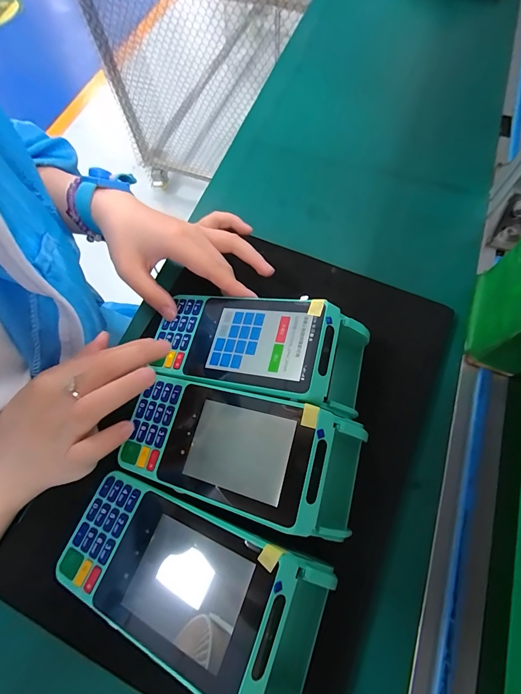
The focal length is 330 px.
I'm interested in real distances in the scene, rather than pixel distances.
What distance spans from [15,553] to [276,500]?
0.208 m

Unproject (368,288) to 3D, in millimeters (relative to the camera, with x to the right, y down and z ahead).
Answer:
(102, -55, 310)

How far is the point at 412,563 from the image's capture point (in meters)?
0.236

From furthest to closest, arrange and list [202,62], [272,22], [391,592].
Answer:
[202,62]
[272,22]
[391,592]

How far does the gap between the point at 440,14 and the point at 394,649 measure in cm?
83.0

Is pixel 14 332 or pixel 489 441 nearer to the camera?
pixel 14 332

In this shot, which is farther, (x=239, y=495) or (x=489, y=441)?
(x=489, y=441)

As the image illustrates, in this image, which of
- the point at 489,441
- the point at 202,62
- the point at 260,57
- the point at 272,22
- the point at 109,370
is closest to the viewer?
the point at 109,370

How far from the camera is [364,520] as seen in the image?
24.9cm

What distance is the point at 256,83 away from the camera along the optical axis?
0.874m

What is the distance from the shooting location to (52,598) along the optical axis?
23.3cm

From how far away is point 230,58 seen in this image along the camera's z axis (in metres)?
0.859

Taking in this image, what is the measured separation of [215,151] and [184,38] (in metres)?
0.311

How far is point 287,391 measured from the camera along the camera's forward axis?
0.222 m

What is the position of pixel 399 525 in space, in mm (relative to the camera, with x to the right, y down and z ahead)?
(104, 134, 248)

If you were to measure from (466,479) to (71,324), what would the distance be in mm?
326

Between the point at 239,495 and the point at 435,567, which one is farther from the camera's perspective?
the point at 435,567

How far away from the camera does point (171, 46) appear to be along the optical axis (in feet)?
2.824

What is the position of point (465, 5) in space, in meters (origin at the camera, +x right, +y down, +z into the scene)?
(0.320, -0.534, 0.516)

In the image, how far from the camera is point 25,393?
0.211 meters

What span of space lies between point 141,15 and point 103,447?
1075mm

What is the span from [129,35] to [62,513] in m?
1.124

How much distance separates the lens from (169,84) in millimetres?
976
